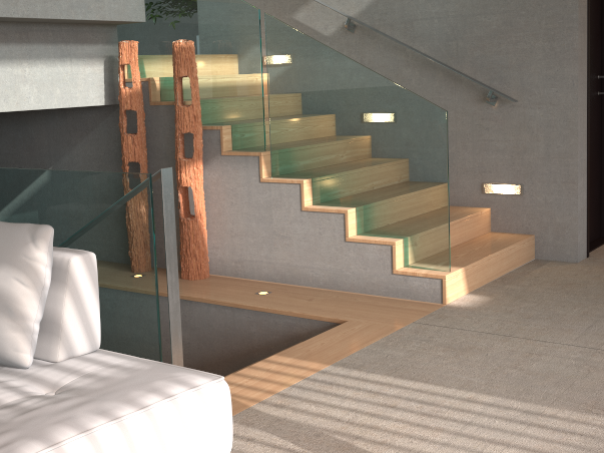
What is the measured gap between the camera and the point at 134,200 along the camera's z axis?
362 centimetres

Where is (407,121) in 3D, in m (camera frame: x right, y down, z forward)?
(0.62, -0.62, 5.23)

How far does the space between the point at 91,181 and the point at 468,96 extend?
11.4ft

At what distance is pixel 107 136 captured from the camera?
656cm

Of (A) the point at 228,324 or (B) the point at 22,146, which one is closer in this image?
(A) the point at 228,324

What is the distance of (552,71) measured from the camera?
6032 millimetres

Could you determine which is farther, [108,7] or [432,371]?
[108,7]

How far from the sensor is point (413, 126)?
521 cm

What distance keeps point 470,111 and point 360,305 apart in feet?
6.41

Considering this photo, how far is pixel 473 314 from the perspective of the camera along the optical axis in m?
4.96

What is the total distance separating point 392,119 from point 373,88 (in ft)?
0.74

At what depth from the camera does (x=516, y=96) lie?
6.20 metres

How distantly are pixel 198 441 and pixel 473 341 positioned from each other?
2.04 m

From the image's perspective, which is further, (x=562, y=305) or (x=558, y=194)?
(x=558, y=194)

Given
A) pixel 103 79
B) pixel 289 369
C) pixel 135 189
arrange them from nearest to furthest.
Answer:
pixel 135 189 < pixel 289 369 < pixel 103 79

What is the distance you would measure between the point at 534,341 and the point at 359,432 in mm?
1421

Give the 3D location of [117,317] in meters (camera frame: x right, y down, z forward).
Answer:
(-0.79, 0.39, 3.79)

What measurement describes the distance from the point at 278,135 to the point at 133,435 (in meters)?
3.44

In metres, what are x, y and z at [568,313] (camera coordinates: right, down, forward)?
(1.45, 0.47, 4.92)

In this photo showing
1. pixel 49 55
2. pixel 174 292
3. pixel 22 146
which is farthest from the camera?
pixel 22 146

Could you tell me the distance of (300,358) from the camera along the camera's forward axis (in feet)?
14.1

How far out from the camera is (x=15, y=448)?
7.59 feet

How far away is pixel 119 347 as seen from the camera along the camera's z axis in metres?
3.81
